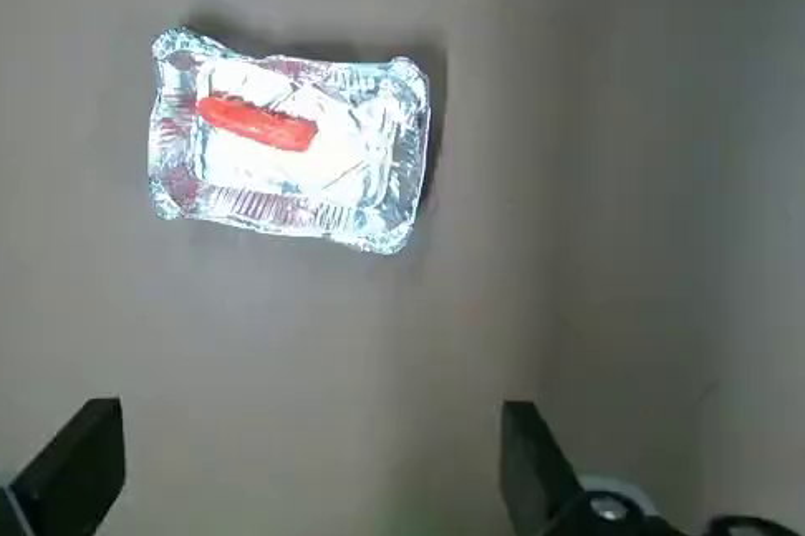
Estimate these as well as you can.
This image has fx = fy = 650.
Operator: how much do we shift the wrist sideways to center the fingers on the red-orange sausage
Robot: 5.4 cm to the left
Operator: I'd like the distance from the camera to the red-orange sausage.
Robot: ~53.5 cm
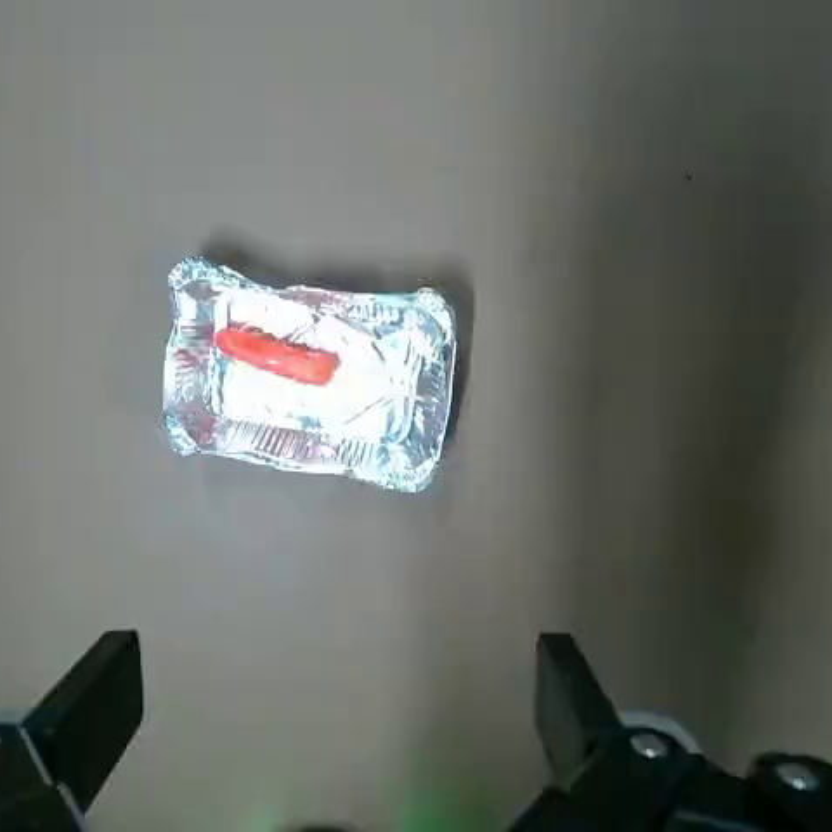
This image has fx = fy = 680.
Operator: how much do we shift the wrist sideways to center the fingers on the red-orange sausage
Robot: 5.8 cm to the left
Operator: I'd like the distance from the camera to the red-orange sausage.
Robot: ~54.1 cm
